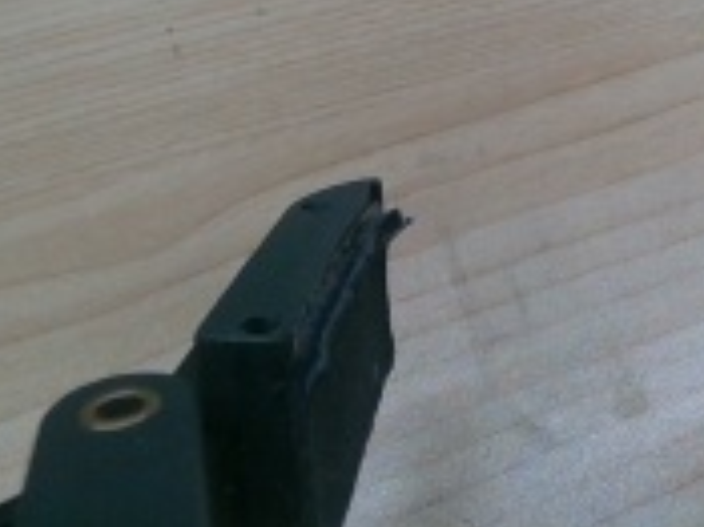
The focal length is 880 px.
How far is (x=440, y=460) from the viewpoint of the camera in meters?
0.14

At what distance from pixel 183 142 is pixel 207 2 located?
1.41 inches

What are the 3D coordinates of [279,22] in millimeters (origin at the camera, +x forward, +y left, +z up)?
(186, 15, 51)

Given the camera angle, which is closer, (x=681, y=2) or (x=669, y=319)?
(x=669, y=319)

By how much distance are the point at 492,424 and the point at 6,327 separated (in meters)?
0.09

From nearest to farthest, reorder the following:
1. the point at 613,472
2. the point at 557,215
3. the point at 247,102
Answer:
the point at 613,472 → the point at 557,215 → the point at 247,102

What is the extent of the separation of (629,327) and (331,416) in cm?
7.9

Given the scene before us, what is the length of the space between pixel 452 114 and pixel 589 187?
3.1 centimetres

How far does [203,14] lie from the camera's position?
0.19 metres

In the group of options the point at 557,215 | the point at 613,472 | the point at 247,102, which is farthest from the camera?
the point at 247,102

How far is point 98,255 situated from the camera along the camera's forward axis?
0.559ft

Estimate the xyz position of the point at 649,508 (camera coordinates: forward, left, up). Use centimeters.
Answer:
(13.0, -4.6, -3.8)

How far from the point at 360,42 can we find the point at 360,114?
0.02 metres

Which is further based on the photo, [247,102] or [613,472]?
[247,102]

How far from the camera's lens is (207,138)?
17.7cm

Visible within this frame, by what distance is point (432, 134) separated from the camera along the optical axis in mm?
167

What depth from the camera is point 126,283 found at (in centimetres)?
16.7

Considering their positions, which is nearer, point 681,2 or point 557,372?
point 557,372

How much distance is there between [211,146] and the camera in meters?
0.18

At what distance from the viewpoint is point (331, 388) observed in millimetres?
80

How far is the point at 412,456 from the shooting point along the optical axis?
14.2 cm

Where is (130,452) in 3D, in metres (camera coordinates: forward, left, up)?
(0.067, 0.015, -0.013)

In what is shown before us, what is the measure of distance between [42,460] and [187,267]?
0.10 metres
